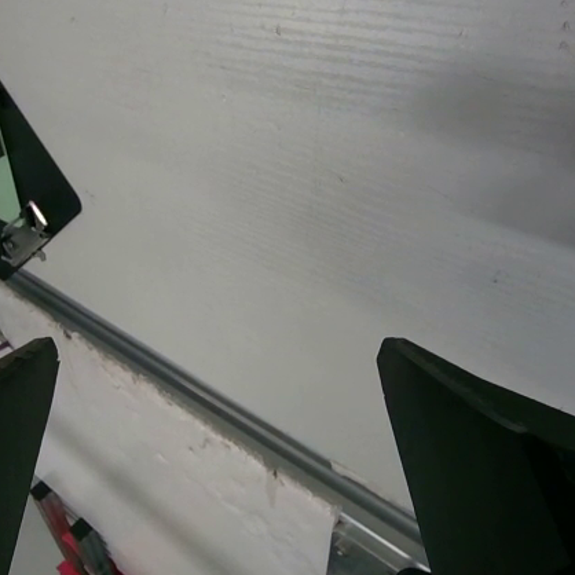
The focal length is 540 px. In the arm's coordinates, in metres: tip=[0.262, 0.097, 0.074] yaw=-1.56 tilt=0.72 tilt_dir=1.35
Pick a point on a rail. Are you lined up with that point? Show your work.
Rail: at (189, 394)
Where the gripper would land if it went straight down: (371, 213)
Gap right in the picture ~ -0.106 m
Gap up in the picture ~ -0.200 m
Picture right, in the arm's axes = (cos(yaw), sin(yaw)) = (cos(-1.56), sin(-1.56)) = (0.011, -1.000)
Picture up, in the arm's axes = (-sin(yaw), cos(yaw)) = (1.000, 0.011)
Move = gap right * picture right + gap up * picture up = -0.106 * (0.011, -1.000) + (-0.200) * (1.000, 0.011) = (-0.201, 0.104) m
Target = tip + move = (0.262, 0.097) + (-0.201, 0.104) = (0.061, 0.201) m
Distance to move = sqrt((-0.201)**2 + 0.104**2) = 0.226 m
Lined up (within 0.02 m)? 0.226 >= 0.02, so no
